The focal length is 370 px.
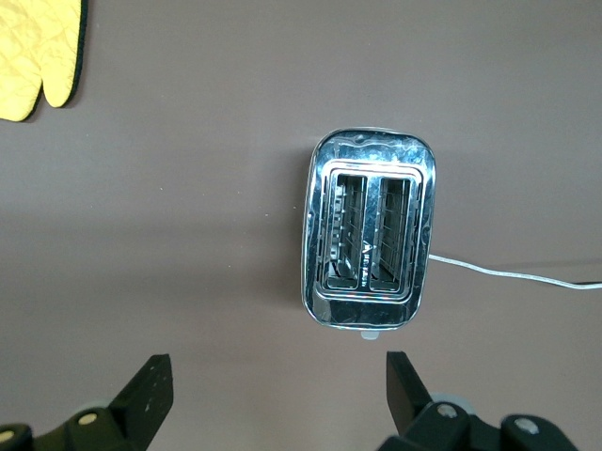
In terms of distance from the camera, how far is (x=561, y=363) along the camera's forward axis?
66.1 cm

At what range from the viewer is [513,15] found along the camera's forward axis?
58.9 centimetres

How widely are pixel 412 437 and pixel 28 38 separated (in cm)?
75.1

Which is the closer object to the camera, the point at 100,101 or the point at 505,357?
the point at 100,101

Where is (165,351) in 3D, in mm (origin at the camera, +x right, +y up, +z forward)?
(-248, -225, 651)

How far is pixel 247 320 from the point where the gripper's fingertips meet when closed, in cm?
50.2

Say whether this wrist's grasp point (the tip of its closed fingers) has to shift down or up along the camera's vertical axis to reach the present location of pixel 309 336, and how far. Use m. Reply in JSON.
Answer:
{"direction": "down", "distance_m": 0.137}

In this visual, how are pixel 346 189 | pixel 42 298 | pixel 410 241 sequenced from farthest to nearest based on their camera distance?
1. pixel 42 298
2. pixel 346 189
3. pixel 410 241

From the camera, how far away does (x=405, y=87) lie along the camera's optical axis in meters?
0.601

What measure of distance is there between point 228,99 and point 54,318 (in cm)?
49.3

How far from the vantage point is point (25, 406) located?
66.1cm

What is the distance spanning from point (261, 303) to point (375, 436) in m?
0.333

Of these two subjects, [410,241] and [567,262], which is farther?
[567,262]

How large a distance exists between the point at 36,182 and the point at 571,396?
1.030m

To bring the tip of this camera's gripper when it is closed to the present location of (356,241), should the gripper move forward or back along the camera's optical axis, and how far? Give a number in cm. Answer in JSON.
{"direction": "forward", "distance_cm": 30.2}

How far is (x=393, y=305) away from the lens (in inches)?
17.89

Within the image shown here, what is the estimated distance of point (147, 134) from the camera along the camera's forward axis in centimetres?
60.5

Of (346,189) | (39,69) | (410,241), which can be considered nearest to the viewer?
(410,241)

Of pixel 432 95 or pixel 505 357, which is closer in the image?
pixel 432 95

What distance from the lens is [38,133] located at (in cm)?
60.2

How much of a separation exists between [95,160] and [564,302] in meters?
0.857

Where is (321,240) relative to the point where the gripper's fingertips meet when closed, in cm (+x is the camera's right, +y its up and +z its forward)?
(3.3, 4.4, 28.1)

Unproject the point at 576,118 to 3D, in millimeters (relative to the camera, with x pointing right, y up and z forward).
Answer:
(461, 183, 609)

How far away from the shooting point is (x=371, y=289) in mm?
458

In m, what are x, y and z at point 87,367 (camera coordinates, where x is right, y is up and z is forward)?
(-0.392, -0.256, 0.653)

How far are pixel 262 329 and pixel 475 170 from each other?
18.14 inches

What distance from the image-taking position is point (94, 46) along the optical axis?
1.929 feet
